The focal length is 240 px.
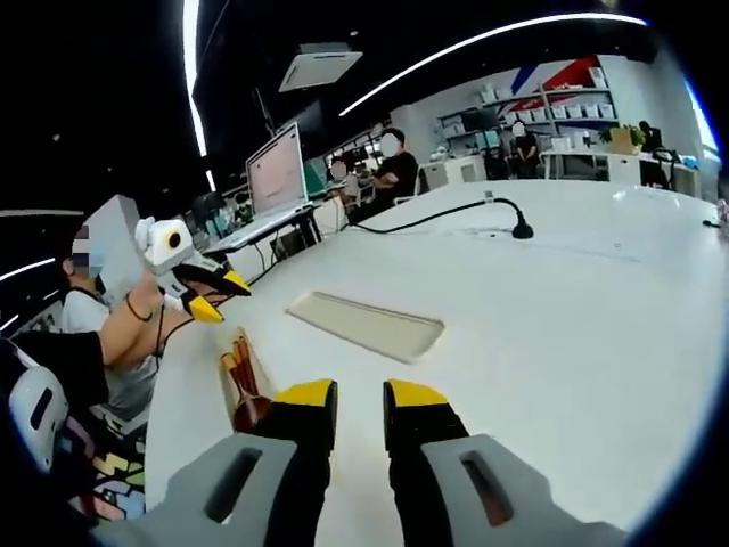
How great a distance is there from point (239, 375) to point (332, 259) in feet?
1.096

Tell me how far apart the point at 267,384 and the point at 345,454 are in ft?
0.395

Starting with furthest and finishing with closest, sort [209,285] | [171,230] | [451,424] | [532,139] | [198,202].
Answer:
[198,202] > [532,139] > [209,285] > [171,230] > [451,424]

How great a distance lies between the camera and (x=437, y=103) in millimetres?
4079

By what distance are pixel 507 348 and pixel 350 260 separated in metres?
0.351

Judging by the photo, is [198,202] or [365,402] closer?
[365,402]

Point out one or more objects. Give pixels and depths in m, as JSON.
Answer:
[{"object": "empty tray", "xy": [365, 325], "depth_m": 0.256}, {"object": "utensils", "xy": [240, 374], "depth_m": 0.223}]

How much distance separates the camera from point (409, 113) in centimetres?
458.4

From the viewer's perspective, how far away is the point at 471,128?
287.8 cm

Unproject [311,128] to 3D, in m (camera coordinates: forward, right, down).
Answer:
(1.622, -0.392, -1.144)

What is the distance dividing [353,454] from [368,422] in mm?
27

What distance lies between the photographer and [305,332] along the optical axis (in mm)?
283

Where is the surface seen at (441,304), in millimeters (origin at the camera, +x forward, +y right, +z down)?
(245, 86, 34)

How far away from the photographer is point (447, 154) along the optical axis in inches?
135.76

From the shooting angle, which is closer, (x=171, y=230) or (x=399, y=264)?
(x=171, y=230)

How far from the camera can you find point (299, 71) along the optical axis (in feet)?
6.973

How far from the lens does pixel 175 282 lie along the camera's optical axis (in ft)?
0.856

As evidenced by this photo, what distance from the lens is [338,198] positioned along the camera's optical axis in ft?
6.630
